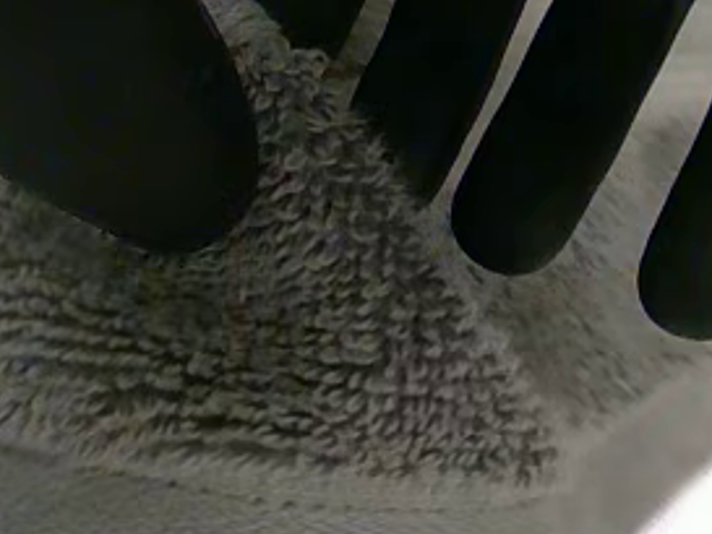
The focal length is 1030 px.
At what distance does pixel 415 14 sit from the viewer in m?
0.145

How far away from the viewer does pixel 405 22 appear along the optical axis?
0.481 ft

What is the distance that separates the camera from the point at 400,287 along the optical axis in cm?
14.8

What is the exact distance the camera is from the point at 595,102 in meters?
0.136

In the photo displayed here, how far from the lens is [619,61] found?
5.28 inches

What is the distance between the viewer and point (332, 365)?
145mm

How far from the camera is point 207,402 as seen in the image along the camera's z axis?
13.6 centimetres

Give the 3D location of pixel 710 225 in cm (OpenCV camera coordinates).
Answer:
(4.4, -0.5, 12.6)

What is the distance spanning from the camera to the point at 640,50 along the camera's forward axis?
13.4cm

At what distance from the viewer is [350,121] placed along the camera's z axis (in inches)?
5.89
